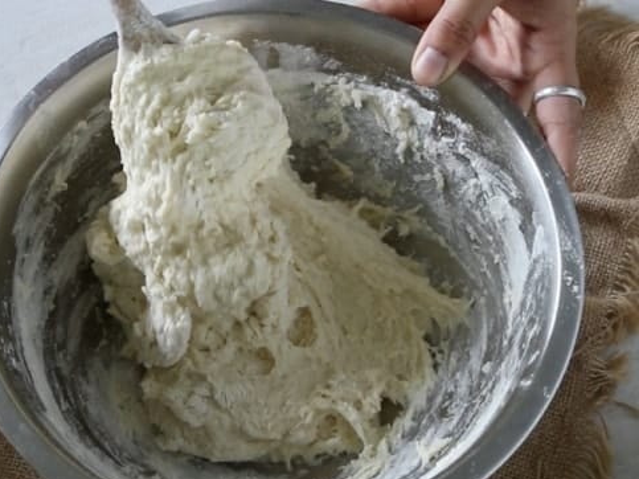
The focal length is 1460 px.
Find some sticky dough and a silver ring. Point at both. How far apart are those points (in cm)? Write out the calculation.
Sticky dough: at (250, 271), depth ≈ 54.2 cm
Silver ring: at (561, 93), depth ≈ 58.6 cm
Offset across the image ≈ 14.5 cm
Depth offset = 58.6 − 54.2 = 4.4 cm
Straight-line distance = √(offset across the image² + depth offset²) = √(14.5² + 4.4²) = 15.2 cm
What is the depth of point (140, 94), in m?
0.513
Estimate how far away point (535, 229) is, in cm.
52.8
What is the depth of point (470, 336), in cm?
57.3
